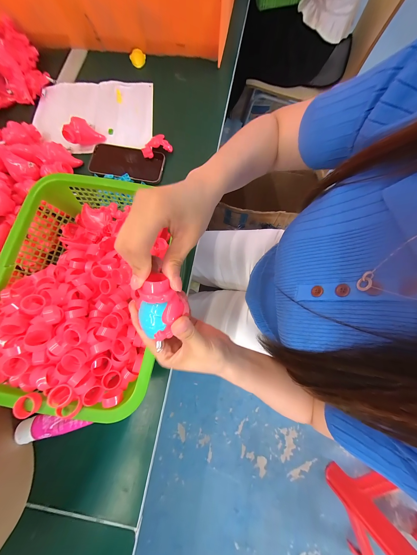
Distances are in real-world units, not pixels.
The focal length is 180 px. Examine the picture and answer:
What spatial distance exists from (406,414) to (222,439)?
110.6cm

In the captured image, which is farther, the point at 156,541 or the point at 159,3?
the point at 156,541

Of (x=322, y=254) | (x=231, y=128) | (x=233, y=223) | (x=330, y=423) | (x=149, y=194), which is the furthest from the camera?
(x=231, y=128)

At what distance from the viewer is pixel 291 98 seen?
35.20 inches

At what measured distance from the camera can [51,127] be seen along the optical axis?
0.506m

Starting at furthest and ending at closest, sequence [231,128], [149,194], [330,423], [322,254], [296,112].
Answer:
[231,128] > [296,112] > [330,423] > [322,254] > [149,194]

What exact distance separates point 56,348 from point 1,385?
11.6 centimetres

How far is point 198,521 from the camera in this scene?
2.968 feet

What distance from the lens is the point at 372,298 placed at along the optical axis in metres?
0.157

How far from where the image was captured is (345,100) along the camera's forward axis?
0.206m

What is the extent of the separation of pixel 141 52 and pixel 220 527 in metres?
1.883

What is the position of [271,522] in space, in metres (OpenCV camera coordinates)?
(0.312, 1.215, 0.910)

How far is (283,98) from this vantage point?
902mm

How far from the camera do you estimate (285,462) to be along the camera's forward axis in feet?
3.091

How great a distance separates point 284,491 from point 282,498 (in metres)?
0.035

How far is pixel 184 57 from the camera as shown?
491mm

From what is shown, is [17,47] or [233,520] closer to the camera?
[17,47]

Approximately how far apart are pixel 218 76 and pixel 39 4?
0.418 metres

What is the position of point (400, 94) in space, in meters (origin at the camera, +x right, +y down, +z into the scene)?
(0.164, -0.157, 0.157)

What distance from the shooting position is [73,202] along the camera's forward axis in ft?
1.137

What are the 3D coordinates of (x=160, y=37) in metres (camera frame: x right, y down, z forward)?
(-0.122, -0.608, 0.465)

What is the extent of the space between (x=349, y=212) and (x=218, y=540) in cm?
152.1

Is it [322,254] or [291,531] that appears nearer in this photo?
[322,254]
